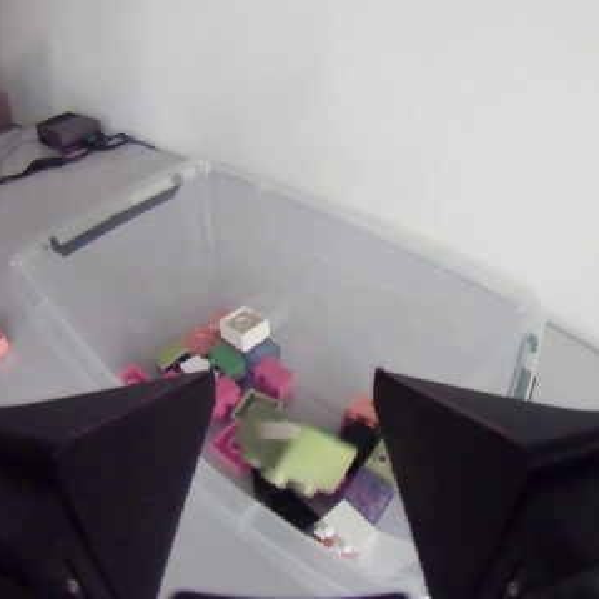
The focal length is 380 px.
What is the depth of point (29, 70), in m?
1.045
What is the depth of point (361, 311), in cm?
27.0
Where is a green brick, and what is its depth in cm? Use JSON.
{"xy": [223, 358], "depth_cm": 32.2}
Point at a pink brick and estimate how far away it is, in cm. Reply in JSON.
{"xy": [275, 380], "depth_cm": 31.0}
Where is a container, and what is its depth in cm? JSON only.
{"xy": [208, 240], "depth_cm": 32.9}
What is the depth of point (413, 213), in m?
0.496
